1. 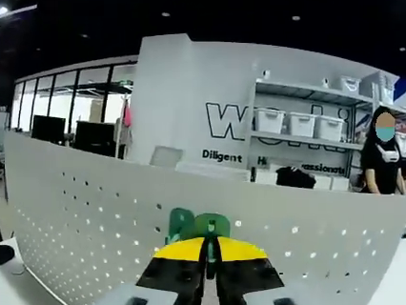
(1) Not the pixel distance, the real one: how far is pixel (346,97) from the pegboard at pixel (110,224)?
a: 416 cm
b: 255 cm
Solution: b: 255 cm
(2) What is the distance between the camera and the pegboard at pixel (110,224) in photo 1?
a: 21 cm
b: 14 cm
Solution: a: 21 cm
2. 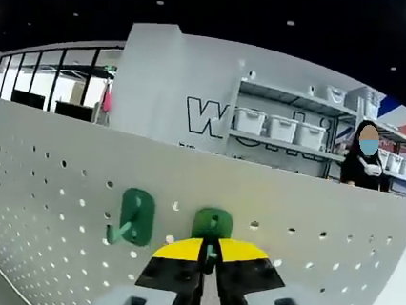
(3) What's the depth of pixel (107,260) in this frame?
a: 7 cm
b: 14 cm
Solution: b: 14 cm
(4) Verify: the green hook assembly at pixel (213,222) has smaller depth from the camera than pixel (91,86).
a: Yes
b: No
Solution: a: Yes
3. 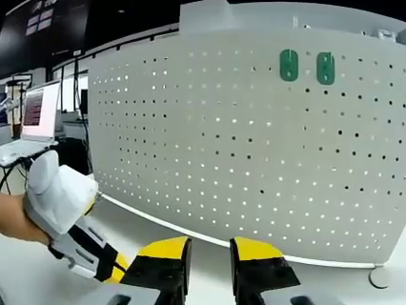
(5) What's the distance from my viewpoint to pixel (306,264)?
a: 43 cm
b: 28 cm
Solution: b: 28 cm
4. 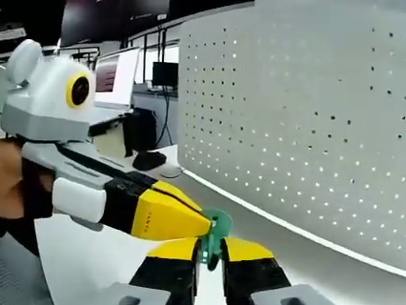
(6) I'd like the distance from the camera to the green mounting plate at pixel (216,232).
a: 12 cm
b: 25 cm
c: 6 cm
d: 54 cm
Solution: a: 12 cm
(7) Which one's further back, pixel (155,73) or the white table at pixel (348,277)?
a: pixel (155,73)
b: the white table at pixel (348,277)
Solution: a: pixel (155,73)
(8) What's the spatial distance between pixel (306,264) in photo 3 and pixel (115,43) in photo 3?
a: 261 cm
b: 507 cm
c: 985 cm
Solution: b: 507 cm
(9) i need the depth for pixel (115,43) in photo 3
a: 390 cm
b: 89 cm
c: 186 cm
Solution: a: 390 cm
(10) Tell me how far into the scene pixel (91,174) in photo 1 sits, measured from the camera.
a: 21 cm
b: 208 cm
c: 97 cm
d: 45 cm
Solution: a: 21 cm
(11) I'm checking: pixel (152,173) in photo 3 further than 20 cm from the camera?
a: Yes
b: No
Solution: a: Yes
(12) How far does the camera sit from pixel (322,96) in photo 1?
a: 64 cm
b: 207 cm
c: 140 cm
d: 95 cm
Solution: b: 207 cm
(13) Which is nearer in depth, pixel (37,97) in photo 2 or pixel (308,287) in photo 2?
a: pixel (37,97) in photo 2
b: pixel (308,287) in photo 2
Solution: b: pixel (308,287) in photo 2
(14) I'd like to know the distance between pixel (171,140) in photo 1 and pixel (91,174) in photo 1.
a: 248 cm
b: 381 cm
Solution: a: 248 cm
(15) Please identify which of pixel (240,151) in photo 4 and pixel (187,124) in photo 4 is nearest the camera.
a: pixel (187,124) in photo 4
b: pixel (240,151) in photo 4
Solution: b: pixel (240,151) in photo 4
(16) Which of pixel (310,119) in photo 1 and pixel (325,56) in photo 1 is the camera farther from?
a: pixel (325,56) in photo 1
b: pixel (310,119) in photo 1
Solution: a: pixel (325,56) in photo 1
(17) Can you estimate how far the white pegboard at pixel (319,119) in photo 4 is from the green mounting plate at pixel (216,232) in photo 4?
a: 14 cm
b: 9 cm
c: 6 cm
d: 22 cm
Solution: d: 22 cm
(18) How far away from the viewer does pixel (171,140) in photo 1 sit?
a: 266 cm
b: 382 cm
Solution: a: 266 cm
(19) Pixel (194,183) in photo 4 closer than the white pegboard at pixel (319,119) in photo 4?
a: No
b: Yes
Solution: a: No
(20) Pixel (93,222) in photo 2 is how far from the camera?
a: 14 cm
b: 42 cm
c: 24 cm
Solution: a: 14 cm
